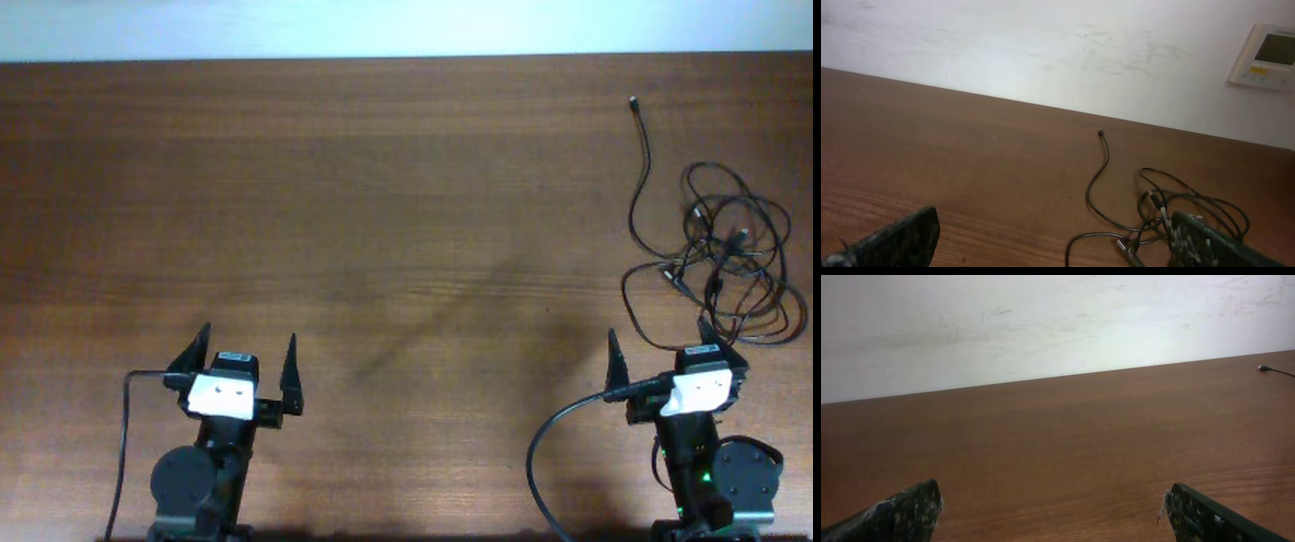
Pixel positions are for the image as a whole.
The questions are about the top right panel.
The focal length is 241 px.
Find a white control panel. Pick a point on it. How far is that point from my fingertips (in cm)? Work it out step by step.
Where the fingertips would meet: pixel (1055, 221), depth ≈ 9.5 cm
White control panel: pixel (1265, 55), depth ≈ 50.9 cm
Ahead = object depth − fingertip depth = 50.9 − 9.5 = 41.4 cm
Right of the fingertips ≈ 44.9 cm
Down from the fingertips ≈ -20.0 cm
Distance = √(ahead² + right² + down²) = √(41.4² + 44.9² + (-20.0)²) = 64.3 cm
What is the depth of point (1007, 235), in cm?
28.2
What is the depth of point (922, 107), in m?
0.529
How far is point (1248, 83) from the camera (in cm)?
54.1
